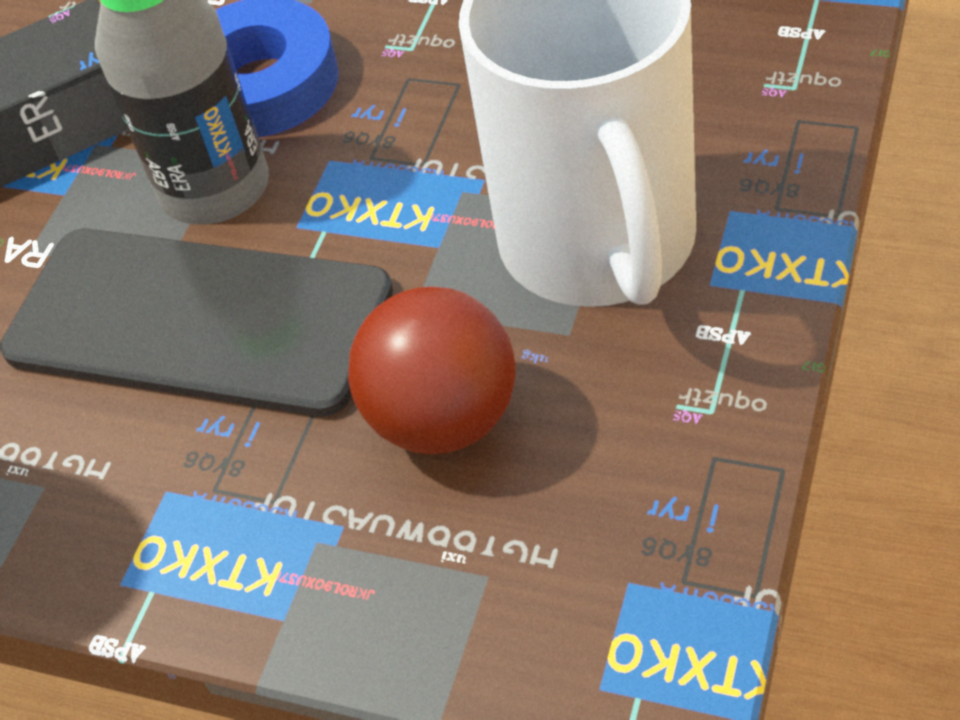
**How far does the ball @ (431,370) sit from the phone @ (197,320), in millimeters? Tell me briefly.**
A straight line from the phone @ (197,320) to the ball @ (431,370) would be 125 mm long.

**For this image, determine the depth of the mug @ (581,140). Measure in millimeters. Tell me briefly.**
The mug @ (581,140) has a depth from the camera of 496 mm.

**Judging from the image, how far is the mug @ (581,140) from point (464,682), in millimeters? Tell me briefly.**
distance from the mug @ (581,140) to point (464,682) is roughly 178 mm

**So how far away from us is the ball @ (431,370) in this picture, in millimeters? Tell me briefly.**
The range from the camera to the ball @ (431,370) is 488 mm.

